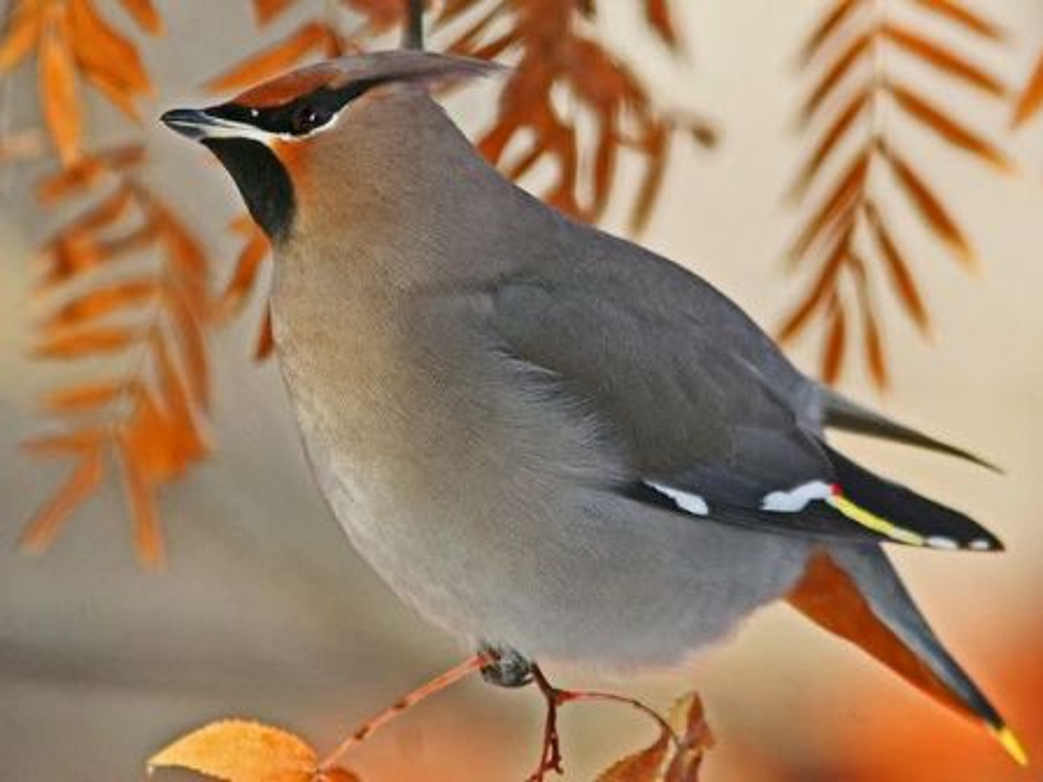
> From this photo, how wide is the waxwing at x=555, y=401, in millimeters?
About 74 millimeters.
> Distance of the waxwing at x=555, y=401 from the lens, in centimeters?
About 62.3 centimeters.
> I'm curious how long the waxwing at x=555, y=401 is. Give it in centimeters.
About 18.5 centimeters.
